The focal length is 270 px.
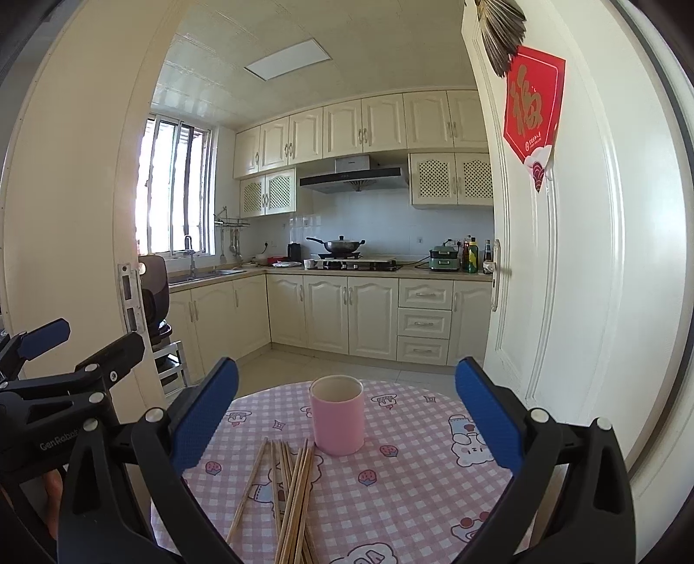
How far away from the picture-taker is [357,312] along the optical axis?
81.94 inches

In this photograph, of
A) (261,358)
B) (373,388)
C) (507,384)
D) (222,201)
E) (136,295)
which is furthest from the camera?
(222,201)

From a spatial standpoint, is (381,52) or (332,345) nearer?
(381,52)

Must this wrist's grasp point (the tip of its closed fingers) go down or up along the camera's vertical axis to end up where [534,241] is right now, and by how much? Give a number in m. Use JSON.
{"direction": "up", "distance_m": 0.134}

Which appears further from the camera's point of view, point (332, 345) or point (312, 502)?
point (332, 345)

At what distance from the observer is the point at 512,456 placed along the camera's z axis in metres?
0.06

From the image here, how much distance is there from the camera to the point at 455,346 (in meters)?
1.83

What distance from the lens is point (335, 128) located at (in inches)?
81.53

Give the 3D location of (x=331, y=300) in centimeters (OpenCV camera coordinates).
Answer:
(-11.6, 14.5, 214.9)

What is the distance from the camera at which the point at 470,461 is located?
302mm

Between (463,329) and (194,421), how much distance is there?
195.7cm

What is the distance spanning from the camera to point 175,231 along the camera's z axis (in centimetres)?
206.5

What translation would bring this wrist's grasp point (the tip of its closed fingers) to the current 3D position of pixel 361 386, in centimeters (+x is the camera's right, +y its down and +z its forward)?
(2.2, 11.7, 24.4)

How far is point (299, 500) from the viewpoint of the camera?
24.7 centimetres

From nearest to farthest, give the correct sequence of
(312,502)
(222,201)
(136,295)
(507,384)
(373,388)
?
1. (312,502)
2. (136,295)
3. (373,388)
4. (507,384)
5. (222,201)

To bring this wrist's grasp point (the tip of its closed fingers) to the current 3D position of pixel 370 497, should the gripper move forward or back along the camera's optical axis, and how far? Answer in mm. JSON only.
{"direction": "forward", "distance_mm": 133}

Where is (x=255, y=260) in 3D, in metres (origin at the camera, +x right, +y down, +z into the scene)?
(-0.991, -0.244, 2.822)

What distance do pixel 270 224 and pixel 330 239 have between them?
0.79 metres

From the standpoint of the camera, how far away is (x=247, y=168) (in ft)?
8.16

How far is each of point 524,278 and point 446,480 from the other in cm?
55.4

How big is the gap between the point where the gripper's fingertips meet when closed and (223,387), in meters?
0.06

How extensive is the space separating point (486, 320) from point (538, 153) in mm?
1507

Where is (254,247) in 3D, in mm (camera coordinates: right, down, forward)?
(-1047, -404, 2942)

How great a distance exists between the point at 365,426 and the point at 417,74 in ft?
7.32

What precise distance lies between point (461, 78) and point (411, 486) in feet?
7.86

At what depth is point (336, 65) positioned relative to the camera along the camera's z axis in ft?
4.85

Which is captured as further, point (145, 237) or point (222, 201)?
point (222, 201)
